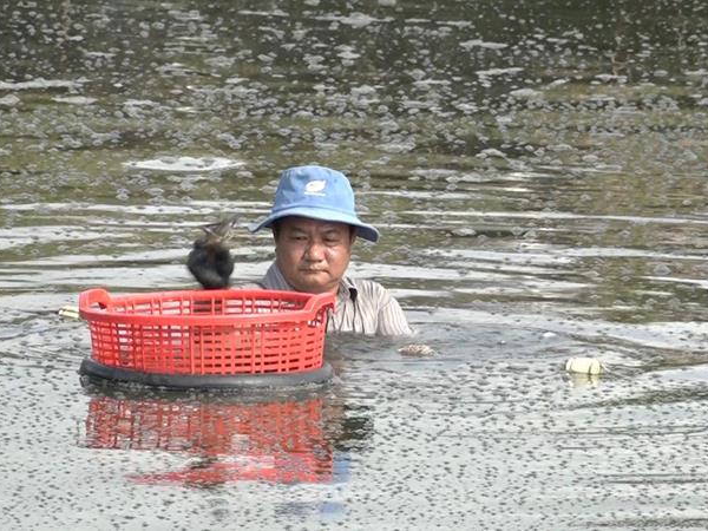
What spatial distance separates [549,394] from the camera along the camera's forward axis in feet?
46.2

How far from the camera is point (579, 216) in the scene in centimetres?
2091

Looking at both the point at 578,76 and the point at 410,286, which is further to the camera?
the point at 578,76

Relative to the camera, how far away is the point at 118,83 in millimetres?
27516

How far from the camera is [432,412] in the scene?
1350cm

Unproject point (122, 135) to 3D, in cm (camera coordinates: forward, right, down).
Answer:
(2408, -141, -80)

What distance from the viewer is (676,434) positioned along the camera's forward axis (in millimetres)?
13007

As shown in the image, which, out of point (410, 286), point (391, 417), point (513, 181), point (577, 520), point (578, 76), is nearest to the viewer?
point (577, 520)

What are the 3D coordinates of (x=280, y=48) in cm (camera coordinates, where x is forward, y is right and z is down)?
(3063, -57, -168)

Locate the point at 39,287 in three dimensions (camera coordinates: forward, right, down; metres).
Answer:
(17.39, -1.39, 0.10)

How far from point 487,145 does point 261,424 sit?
11701 millimetres

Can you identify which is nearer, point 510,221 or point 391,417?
point 391,417

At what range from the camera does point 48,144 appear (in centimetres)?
2325

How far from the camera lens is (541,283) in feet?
59.1

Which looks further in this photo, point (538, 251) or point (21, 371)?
point (538, 251)

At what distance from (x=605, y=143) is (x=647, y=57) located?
21.8 ft

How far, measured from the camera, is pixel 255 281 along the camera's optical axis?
17786mm

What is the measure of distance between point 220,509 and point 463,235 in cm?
896

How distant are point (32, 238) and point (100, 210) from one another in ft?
4.31

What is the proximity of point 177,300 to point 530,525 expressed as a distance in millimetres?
4005

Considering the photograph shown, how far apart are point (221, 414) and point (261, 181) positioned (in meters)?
8.82

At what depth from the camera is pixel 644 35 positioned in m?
33.5

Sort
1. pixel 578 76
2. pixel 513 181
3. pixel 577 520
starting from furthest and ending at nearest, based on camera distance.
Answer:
pixel 578 76
pixel 513 181
pixel 577 520
